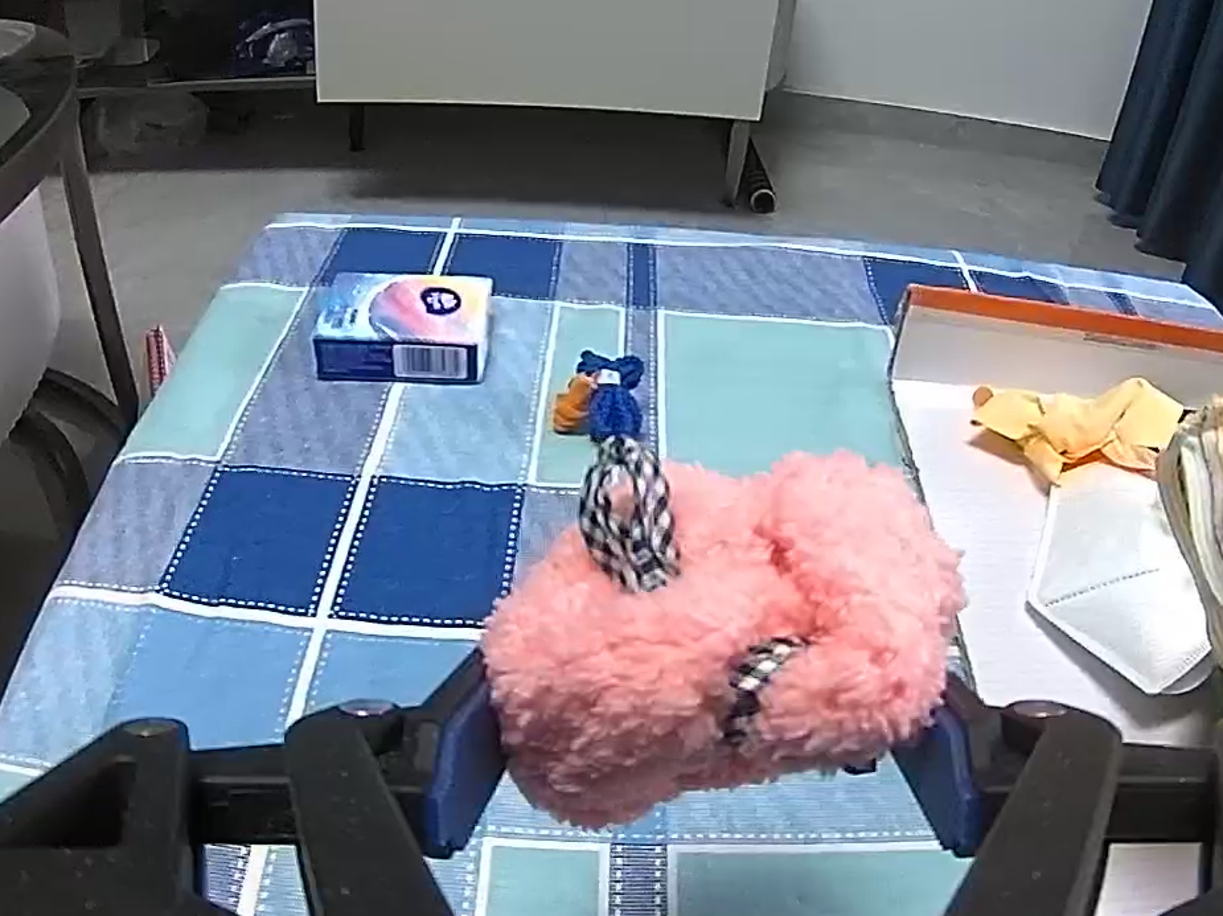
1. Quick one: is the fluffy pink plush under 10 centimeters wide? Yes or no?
Yes.
